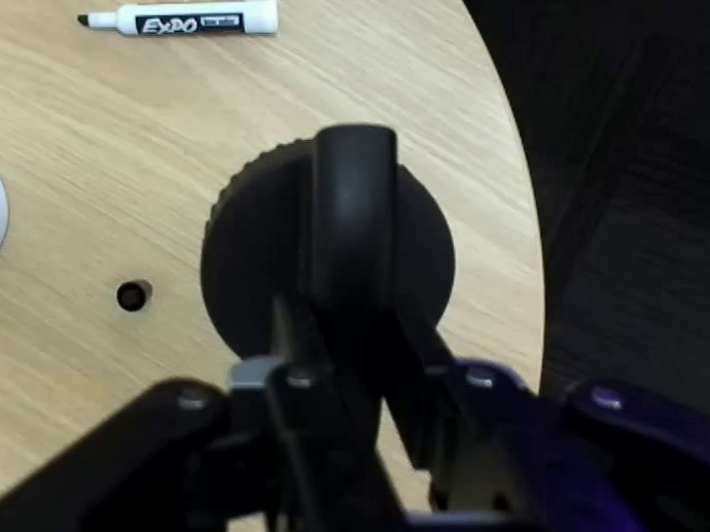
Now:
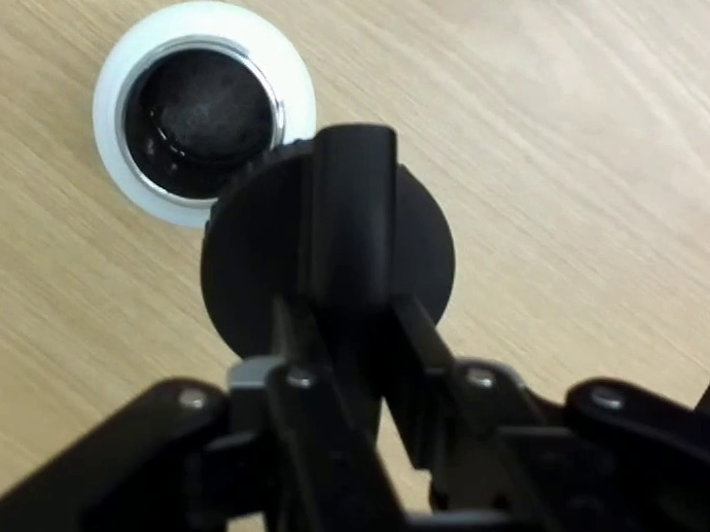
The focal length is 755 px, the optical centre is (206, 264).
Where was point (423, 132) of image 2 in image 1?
[147, 220]
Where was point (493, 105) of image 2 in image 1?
[210, 183]
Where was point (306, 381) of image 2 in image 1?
on the gripper
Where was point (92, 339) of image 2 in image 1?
out of view
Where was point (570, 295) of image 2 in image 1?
hidden
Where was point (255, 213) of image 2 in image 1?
moved
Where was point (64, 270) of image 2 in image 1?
out of view
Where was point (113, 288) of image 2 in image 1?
out of view
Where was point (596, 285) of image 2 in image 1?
hidden
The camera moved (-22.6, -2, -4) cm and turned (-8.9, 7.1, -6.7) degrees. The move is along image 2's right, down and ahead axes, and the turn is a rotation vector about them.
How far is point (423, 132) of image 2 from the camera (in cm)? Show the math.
Same point in image 1: (147, 220)
Lens distortion: small
Corrected for the turn = (147, 220) rotated by (8.9, -7.1, 6.7) degrees = (62, 86)
Shift in x = 62 - 423 = -361 px
Pixels from centre = 62 - 206 = -144 px
Depth = (focal length * move right - pixels from centre * move ahead) / shift = (755 * (-22.6) - (-144) * (-4)) / (-361) = (-17063 - 576) / (-361) = -17639 / (-361) = 48.9 cm
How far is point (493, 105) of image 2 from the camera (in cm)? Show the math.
Same point in image 1: (210, 183)
Lens distortion: small
Corrected for the turn = (210, 183) rotated by (8.9, -7.1, 6.7) degrees = (132, 56)
Shift in x = 132 - 493 = -361 px
Pixels from centre = 132 - 206 = -74 px
Depth = (focal length * move right - pixels from centre * move ahead) / shift = (755 * (-22.6) - (-74) * (-4)) / (-361) = (-17063 - 296) / (-361) = -17359 / (-361) = 48.1 cm
